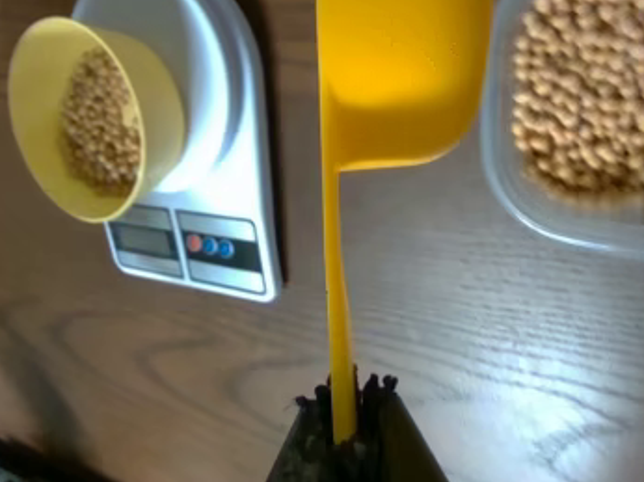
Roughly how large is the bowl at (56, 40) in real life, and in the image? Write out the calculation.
Real size ≈ 12.1 cm
Edges: (26, 32), (152, 188)
Size in the image = √((152 - 26)² + (188 - 32)²) = 201 px
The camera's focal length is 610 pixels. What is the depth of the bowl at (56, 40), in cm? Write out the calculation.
Distance from the camera = focal length × real size / size in the image = 610 × 12.1 / 201 = 36.7 cm
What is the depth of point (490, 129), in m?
0.243
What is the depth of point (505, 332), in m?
0.345
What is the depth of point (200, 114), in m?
0.360
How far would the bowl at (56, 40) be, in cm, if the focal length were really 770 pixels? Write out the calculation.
Distance from the camera = focal length × real size / size in the image = 770 × 12.1 / 201 = 46.4 cm
